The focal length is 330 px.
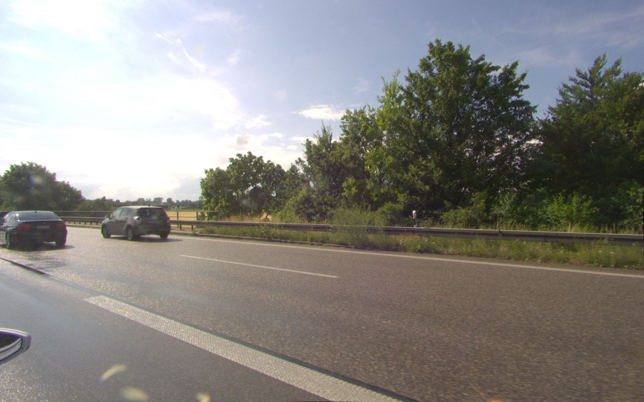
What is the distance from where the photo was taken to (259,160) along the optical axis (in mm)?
29061

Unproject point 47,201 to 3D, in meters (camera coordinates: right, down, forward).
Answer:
(-45.78, -0.86, 54.74)

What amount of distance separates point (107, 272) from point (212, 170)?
2187 cm

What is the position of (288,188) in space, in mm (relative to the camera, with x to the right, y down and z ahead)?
(-2580, -1385, 24887)

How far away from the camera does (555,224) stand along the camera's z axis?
11879mm

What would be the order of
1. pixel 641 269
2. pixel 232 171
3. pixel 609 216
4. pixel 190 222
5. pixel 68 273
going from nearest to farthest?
pixel 68 273
pixel 641 269
pixel 609 216
pixel 190 222
pixel 232 171

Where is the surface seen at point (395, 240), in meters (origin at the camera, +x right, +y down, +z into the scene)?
(2.71, 1.18, 12.13)

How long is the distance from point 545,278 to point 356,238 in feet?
21.9

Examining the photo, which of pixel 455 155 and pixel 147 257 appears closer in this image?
pixel 147 257

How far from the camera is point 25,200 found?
54.6 meters

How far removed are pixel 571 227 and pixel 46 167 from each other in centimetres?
7118

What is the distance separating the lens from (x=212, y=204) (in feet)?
94.2

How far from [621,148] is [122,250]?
1984 cm

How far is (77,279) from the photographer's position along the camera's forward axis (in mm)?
7023

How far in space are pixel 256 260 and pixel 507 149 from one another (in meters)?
11.0

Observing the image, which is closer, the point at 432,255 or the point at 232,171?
the point at 432,255

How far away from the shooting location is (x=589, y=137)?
13.3 m

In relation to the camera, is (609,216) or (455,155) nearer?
(609,216)

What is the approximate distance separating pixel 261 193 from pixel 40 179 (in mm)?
48273

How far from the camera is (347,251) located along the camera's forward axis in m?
11.4

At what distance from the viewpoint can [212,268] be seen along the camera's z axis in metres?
8.15

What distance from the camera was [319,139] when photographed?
2034 cm

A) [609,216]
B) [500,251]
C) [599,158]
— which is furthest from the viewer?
[599,158]
